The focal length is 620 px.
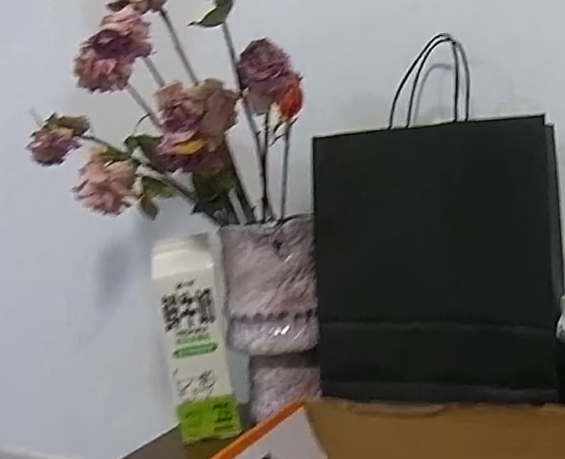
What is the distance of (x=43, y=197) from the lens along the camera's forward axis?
3.456 feet

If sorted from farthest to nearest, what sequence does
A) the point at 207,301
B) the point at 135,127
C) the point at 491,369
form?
the point at 135,127
the point at 207,301
the point at 491,369

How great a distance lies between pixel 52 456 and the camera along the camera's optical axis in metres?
1.117

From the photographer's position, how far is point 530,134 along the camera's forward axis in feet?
1.750

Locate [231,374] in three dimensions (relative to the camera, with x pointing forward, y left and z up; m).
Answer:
(0.776, 0.067, -0.180)

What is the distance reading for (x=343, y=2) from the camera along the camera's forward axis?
0.749 m

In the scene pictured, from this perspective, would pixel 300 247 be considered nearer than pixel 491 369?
No

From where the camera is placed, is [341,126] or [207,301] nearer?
[207,301]

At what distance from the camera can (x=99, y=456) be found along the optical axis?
104.3cm

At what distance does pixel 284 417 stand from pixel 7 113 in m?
0.867

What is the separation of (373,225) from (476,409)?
0.219m

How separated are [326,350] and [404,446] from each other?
15.9cm

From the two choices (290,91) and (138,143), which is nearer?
(290,91)

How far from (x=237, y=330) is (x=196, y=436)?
135mm

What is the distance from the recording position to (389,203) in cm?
62.2

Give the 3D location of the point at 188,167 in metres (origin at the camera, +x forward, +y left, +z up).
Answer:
(0.645, 0.098, 0.067)

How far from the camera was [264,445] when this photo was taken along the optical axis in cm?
50.2

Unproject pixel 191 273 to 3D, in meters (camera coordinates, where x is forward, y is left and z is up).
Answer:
(0.700, 0.102, -0.047)

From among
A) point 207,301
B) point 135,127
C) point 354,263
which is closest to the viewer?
point 354,263

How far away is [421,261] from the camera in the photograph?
1.985 feet

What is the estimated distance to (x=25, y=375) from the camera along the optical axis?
3.703ft

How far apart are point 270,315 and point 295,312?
28 mm

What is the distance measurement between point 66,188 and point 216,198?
0.423m
